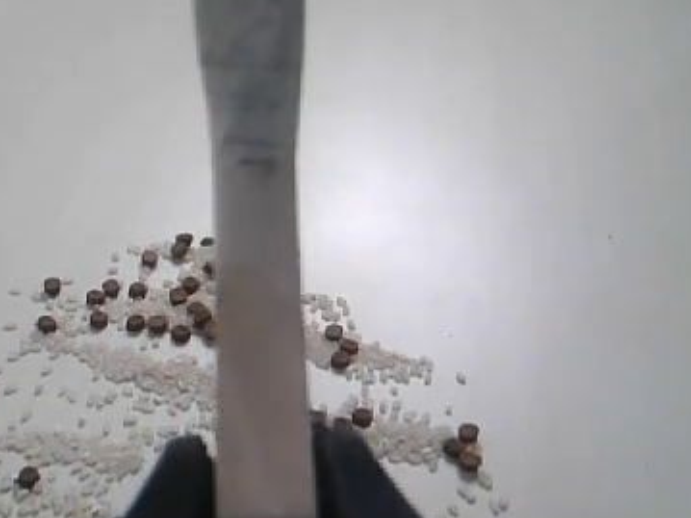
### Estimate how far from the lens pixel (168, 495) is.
97 mm

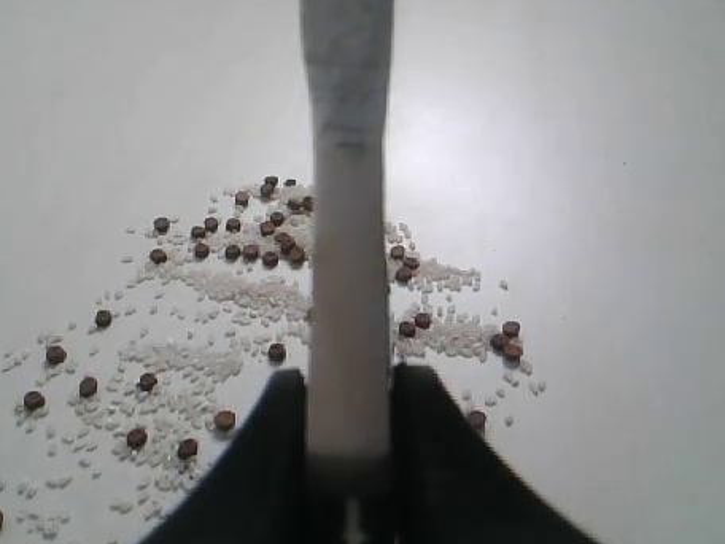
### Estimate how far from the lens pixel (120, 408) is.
312 mm

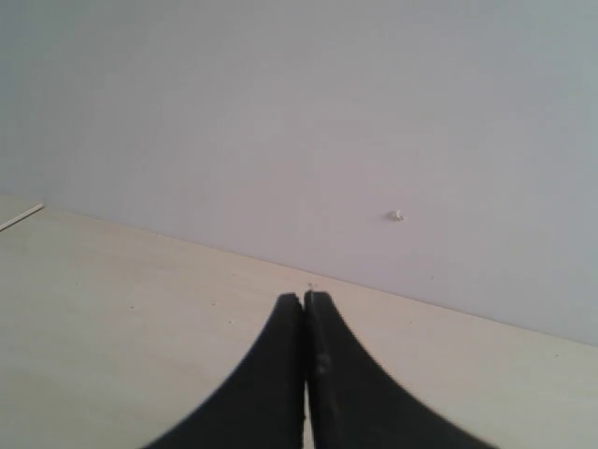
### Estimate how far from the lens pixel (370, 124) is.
607 mm

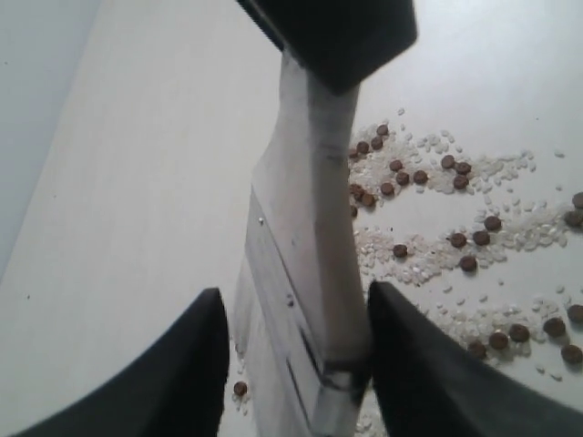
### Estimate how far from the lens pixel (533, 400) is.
65 mm

